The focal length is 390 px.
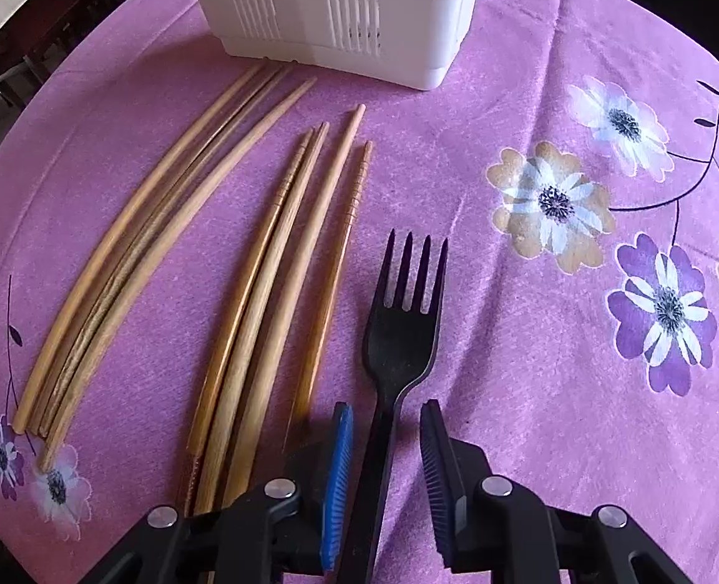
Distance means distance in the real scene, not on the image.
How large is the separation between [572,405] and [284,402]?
0.109 metres

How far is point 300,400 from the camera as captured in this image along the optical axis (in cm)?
13.1

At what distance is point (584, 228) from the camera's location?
0.479ft

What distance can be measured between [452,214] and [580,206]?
0.062 meters

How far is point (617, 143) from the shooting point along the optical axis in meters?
0.159

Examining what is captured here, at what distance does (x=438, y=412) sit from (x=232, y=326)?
81mm

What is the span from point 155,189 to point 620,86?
0.272 meters

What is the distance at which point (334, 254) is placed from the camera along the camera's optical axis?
0.483 ft

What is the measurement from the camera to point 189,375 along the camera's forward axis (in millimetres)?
139

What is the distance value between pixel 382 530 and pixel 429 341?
0.232 feet

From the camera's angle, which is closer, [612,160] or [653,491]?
[653,491]

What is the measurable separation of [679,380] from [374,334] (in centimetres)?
13.8

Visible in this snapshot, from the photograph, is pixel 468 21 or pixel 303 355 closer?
pixel 303 355

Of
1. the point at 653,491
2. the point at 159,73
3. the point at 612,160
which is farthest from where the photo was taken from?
the point at 159,73

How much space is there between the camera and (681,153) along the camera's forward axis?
0.158 m

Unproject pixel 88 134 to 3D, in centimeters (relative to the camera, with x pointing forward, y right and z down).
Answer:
(18.7, -17.5, -10.5)

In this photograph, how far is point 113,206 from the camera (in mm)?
166

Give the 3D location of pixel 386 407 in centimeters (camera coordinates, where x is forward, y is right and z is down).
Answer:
(12.6, 0.9, 3.9)

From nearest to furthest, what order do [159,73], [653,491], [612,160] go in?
1. [653,491]
2. [612,160]
3. [159,73]

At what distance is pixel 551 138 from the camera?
160 mm

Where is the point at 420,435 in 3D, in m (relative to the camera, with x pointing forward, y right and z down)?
(0.115, 0.019, 0.045)

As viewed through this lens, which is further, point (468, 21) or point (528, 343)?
point (468, 21)

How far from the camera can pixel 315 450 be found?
94mm
